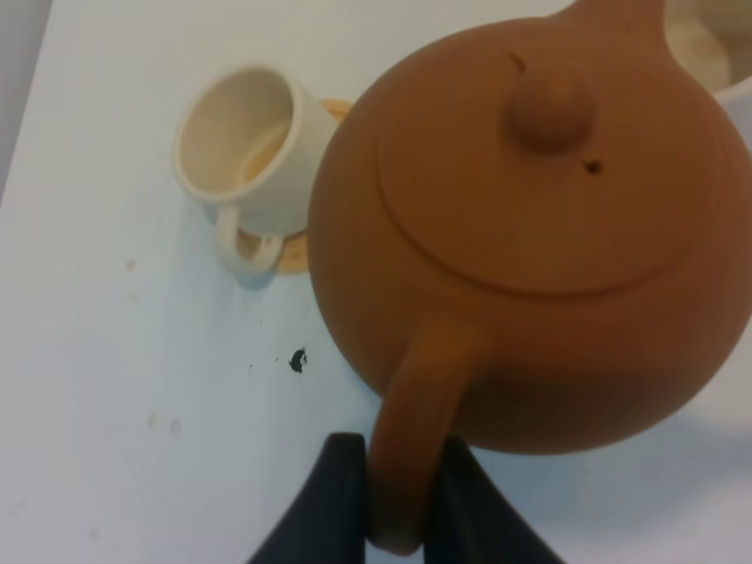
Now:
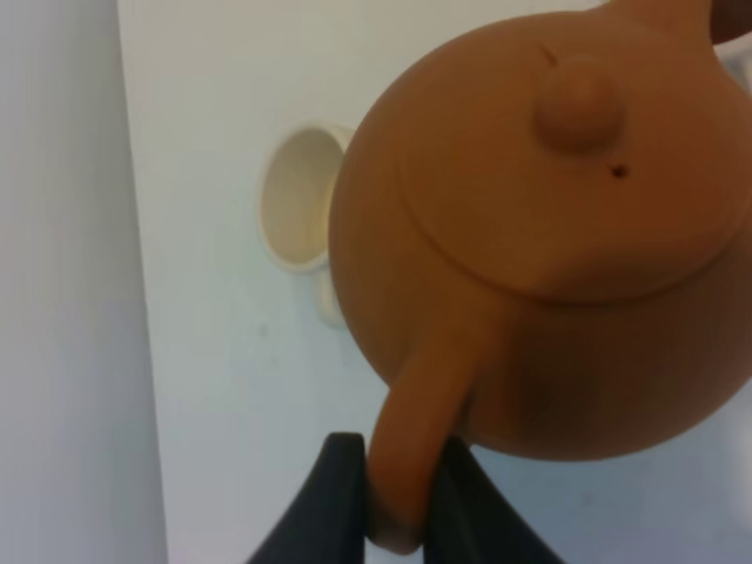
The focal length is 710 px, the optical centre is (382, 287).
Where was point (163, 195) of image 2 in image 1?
[60, 100]
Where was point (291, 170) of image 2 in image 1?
[226, 102]
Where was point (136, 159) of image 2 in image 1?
[42, 56]
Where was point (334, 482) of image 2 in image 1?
on the gripper
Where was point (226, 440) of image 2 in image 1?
[44, 365]
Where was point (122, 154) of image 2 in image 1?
[24, 50]
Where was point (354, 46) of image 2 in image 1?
[320, 18]
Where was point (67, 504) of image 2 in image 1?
out of view
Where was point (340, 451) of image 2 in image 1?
on the gripper
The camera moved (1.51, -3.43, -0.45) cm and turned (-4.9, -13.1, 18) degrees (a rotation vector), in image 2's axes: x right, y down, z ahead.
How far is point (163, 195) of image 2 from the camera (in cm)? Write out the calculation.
In image 1: (60, 100)
Lens distortion: small
Without the rotation = (60, 100) rotated by (4.9, 13.1, -18) degrees = (186, 131)
Parallax in y = 131 - 195 = -64 px
Pixels from centre = 131 - 287 = -156 px
Depth = (focal length * move down - pixels from centre * move ahead) / parallax = (710 * (-3.43) - (-156) * (-0.45)) / (-64) = (-2435.3 - 70.2) / (-64) = -2505.5 / (-64) = 39.1 cm
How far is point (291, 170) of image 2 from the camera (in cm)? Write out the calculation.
In image 1: (226, 102)
Lens distortion: small
Without the rotation = (226, 102) rotated by (4.9, 13.1, -18) degrees = (328, 76)
Parallax in y = 76 - 170 = -94 px
Pixels from centre = 76 - 287 = -211 px
Depth = (focal length * move down - pixels from centre * move ahead) / parallax = (710 * (-3.43) - (-211) * (-0.45)) / (-94) = (-2435.3 - 94.95) / (-94) = -2530.25 / (-94) = 26.9 cm
